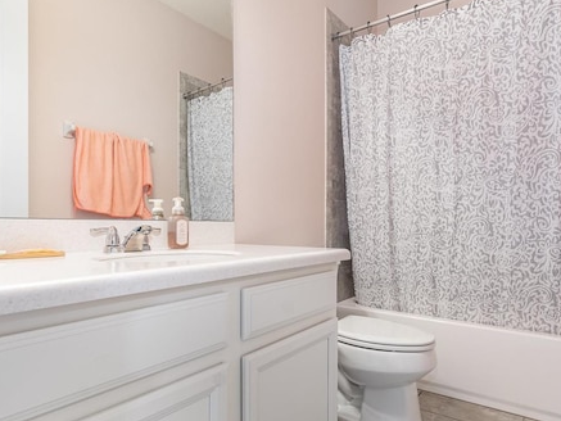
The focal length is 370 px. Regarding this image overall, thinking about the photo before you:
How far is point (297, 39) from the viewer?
6.45 ft

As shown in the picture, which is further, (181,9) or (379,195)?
(379,195)

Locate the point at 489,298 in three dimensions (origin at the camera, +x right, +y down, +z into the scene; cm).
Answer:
(104, 44, 187)

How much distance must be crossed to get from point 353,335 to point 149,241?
90 centimetres

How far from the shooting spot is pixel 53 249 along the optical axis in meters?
1.03

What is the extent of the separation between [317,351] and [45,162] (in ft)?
3.31

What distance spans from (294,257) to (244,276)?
0.65ft

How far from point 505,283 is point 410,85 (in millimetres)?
1132

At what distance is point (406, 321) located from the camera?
6.63 ft

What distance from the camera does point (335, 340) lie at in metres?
1.29

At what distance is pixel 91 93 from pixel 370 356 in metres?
1.38

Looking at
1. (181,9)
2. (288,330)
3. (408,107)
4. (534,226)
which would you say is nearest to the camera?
(288,330)

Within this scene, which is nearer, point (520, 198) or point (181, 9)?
point (181, 9)

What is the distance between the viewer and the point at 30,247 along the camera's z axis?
0.99m

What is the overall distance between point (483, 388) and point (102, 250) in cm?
185

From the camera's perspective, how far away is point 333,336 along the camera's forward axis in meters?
1.27

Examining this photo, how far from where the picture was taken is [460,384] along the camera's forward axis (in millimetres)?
1869

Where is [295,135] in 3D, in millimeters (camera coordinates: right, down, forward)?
(75, -391, 1952)

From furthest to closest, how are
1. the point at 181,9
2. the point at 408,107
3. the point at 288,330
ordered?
the point at 408,107 → the point at 181,9 → the point at 288,330

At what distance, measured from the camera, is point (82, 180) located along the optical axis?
3.67ft

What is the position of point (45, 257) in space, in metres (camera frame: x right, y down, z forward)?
(-0.63, 0.13, 0.95)

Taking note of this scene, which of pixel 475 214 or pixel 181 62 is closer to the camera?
pixel 181 62

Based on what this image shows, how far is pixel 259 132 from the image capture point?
171cm
